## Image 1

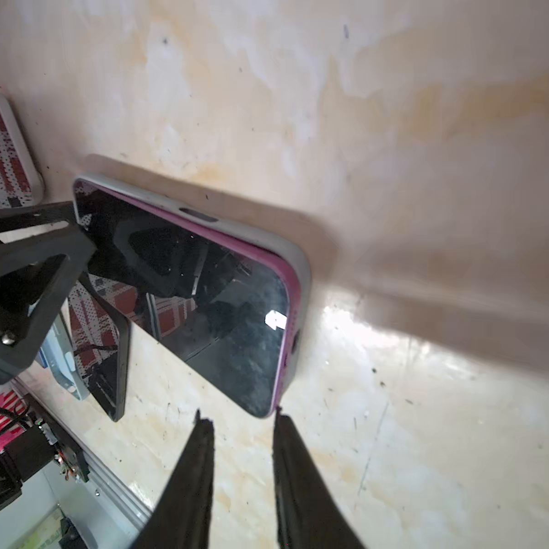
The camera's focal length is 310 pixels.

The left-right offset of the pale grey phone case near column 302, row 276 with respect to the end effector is 2 cm to the right.
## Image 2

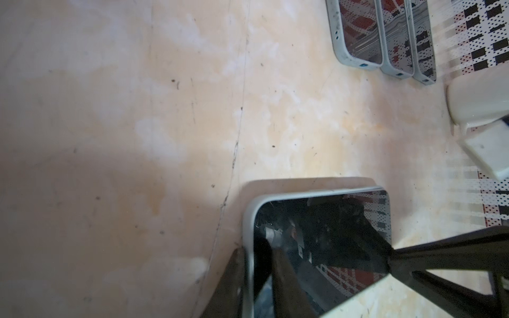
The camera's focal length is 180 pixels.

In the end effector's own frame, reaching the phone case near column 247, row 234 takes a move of 0 cm to the left, 1 cm up and 1 cm forward.
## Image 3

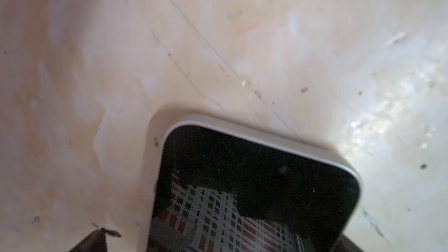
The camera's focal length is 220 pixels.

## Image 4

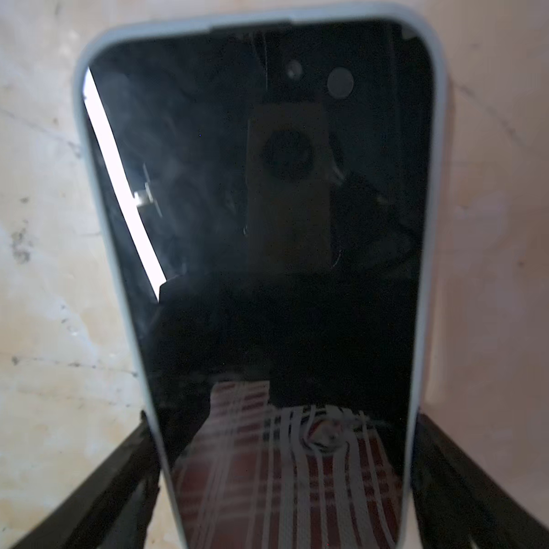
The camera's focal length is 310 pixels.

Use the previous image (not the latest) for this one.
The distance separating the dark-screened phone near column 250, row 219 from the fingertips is 2 cm.
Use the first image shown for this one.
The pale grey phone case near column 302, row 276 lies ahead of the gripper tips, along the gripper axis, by 3 cm.
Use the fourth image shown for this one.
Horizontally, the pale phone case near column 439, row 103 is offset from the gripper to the right.
